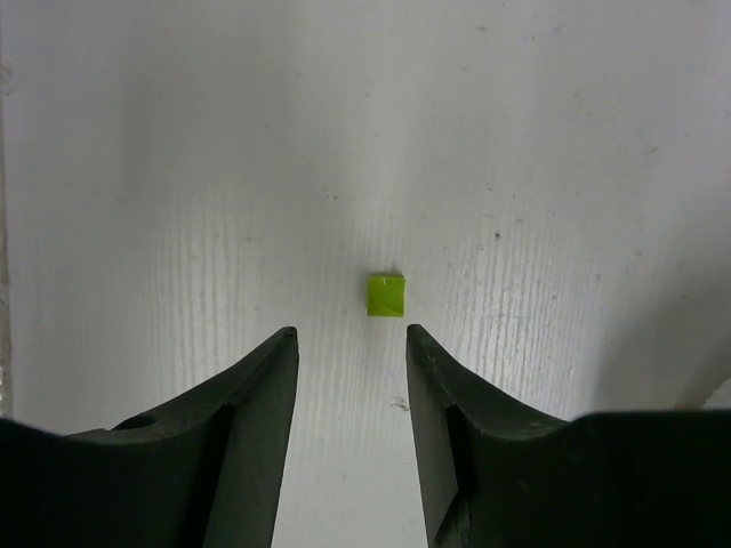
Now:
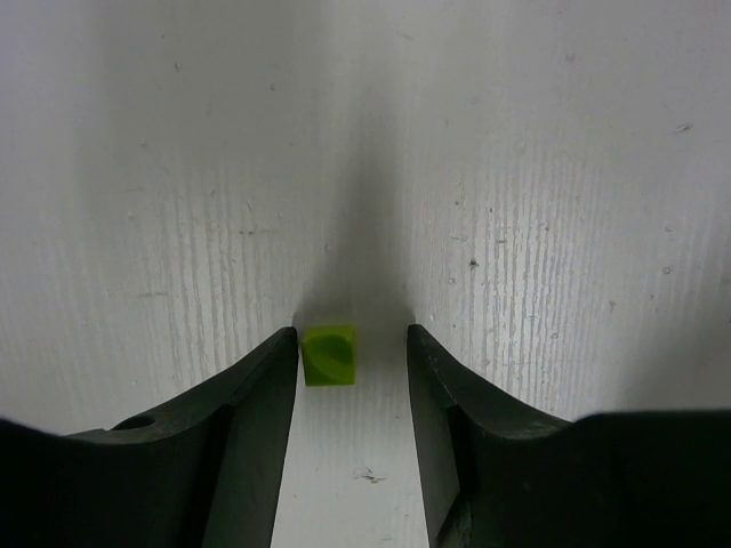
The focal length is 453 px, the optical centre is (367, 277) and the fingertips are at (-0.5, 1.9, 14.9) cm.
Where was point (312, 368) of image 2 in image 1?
[373, 301]
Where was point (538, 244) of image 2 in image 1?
[546, 225]
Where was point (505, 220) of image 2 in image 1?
[523, 205]
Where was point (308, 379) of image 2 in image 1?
[369, 310]
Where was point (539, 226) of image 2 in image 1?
[547, 211]
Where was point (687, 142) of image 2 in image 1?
[655, 159]
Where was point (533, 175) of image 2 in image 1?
[546, 172]
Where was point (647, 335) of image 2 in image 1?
[623, 302]
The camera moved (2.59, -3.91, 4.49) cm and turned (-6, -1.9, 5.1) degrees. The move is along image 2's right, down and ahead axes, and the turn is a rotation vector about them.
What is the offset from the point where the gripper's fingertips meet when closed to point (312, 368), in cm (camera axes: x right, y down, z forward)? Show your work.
Match in image 1: (373, 301)
Lens distortion: small
Without the rotation = (373, 301) rotated by (6, 1.9, -5.1) degrees = (388, 252)
Disparity in y = 252 - 368 = -116 px
Pixels from centre = 252 - 277 = -25 px
Depth = (focal length * move down - pixels from centre * move ahead) / disparity = (453 * (-3.91) - (-25) * 4.49) / (-116) = (-1771.23 - (-112.25)) / (-116) = -1658.98 / (-116) = 14.3 cm
Right of the camera = (x - centre x) * depth / focal length = (312 - 367) * 14.3 / 453 = -1.7 cm
Down from the camera = (y - centre y) * depth / focal length = (368 - 277) * 14.3 / 453 = 2.9 cm
Offset = (right, down, depth) - fingertips = (-1.7, 2.9, 14.3) - (-0.5, 1.9, 14.9) = (-1.2, 1.0, -0.6) cm
If I closed now, would that point be between the fingertips? yes
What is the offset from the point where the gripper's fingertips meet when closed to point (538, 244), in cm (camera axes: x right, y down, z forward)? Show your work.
Match in image 1: (546, 225)
Lens distortion: small
Without the rotation = (546, 225) rotated by (6, 1.9, -5.1) degrees = (560, 158)
Disparity in y = 158 - 244 = -86 px
Pixels from centre = 158 - 277 = -119 px
Depth = (focal length * move down - pixels from centre * move ahead) / disparity = (453 * (-3.91) - (-119) * 4.49) / (-86) = (-1771.23 - (-534.31)) / (-86) = -1236.92 / (-86) = 14.4 cm
Right of the camera = (x - centre x) * depth / focal length = (538 - 367) * 14.4 / 453 = 5.4 cm
Down from the camera = (y - centre y) * depth / focal length = (244 - 277) * 14.4 / 453 = -1.0 cm
Offset = (right, down, depth) - fingertips = (5.4, -1.0, 14.4) - (-0.5, 1.9, 14.9) = (5.9, -2.9, -0.5) cm
If I closed now, would that point be between the fingertips? no
